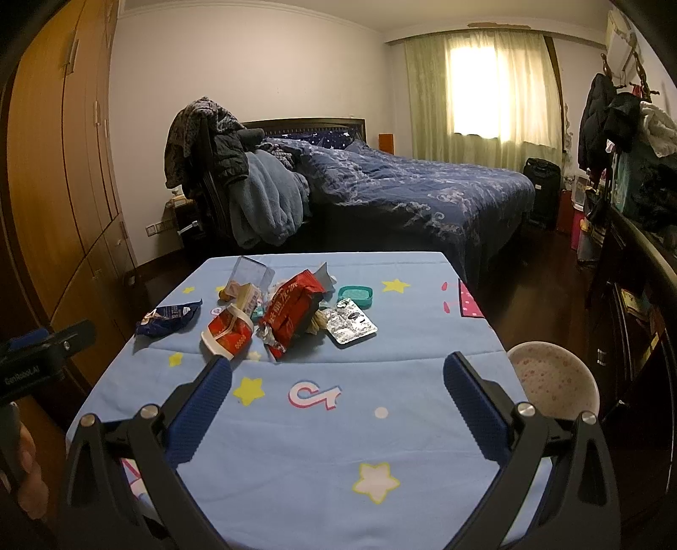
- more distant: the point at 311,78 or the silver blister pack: The point at 311,78.
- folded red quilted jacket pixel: Not found.
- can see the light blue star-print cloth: Yes.
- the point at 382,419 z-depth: 22.4 centimeters.
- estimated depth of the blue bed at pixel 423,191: 82.1 centimeters.
